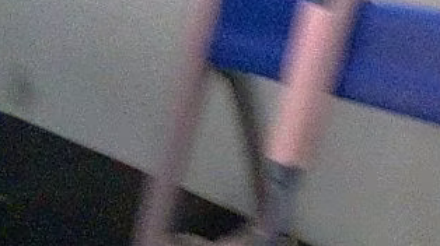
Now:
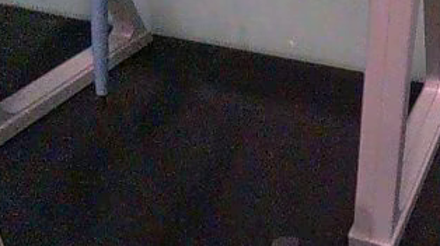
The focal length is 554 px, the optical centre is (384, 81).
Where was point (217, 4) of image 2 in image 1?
[346, 221]
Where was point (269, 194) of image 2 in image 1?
out of view
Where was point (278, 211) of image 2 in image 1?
out of view
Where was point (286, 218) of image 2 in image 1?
out of view
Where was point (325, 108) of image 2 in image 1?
out of view
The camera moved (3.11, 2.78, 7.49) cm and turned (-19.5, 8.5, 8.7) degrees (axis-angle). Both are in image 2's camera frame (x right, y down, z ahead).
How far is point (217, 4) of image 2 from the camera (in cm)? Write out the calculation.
In image 1: (346, 221)
Lens distortion: small
Corrected for the turn = (346, 221) rotated by (19.5, -8.5, -8.7) degrees = (271, 41)
Parallax in x = 271 - 217 = 54 px
Pixels from centre = 271 - 384 = -113 px
Depth = (focal length · move right - pixels from centre · move ahead) / parallax = (554 · 3.11 - (-113) · 7.49) / 54 = (1722.94 - (-846.37)) / 54 = 2569.31 / 54 = 47.6 cm
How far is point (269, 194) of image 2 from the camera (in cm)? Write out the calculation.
In image 1: out of view, so can't triangulate
Depth ≈ 33.6 cm
